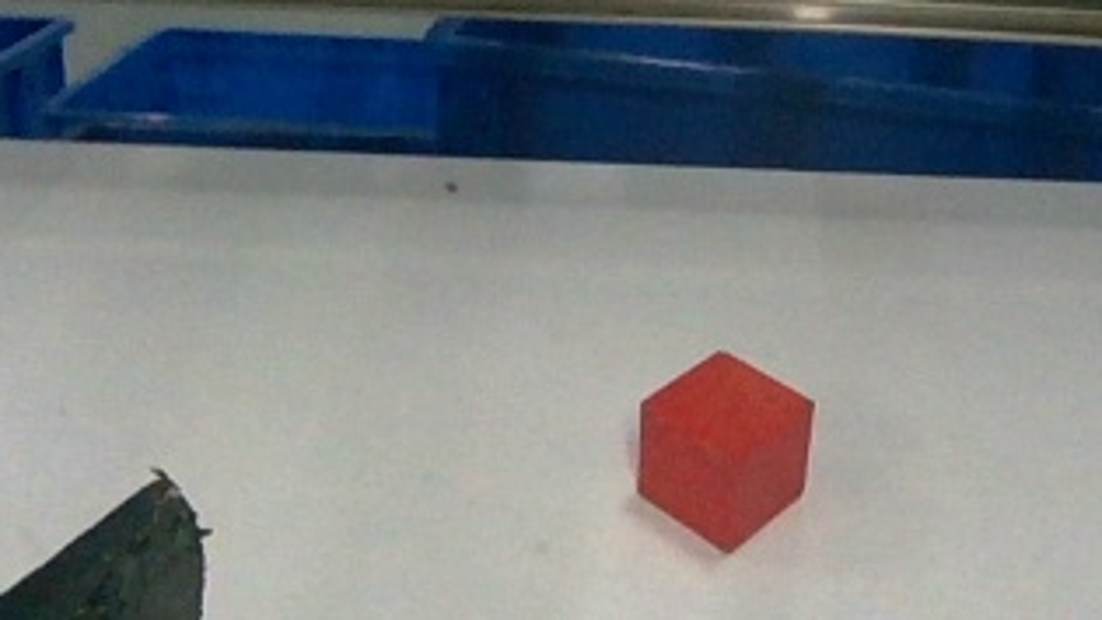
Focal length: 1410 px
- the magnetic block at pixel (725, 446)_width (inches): 2.1
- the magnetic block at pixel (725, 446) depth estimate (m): 0.381
